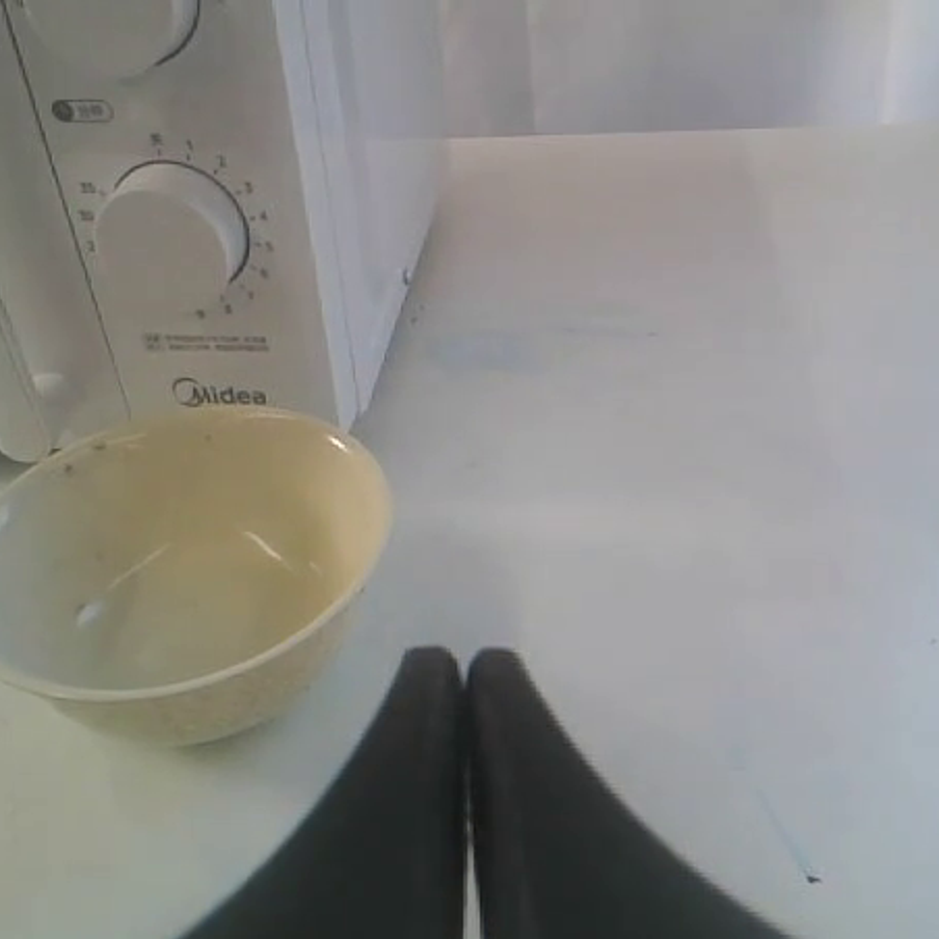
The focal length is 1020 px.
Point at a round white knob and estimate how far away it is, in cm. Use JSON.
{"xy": [117, 40], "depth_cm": 29.1}
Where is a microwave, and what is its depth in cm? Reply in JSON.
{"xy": [75, 217], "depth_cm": 33.6}
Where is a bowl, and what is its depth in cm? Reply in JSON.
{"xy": [163, 580], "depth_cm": 35.7}
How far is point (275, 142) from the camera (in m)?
0.313
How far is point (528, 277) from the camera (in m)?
0.549
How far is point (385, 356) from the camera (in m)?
0.478
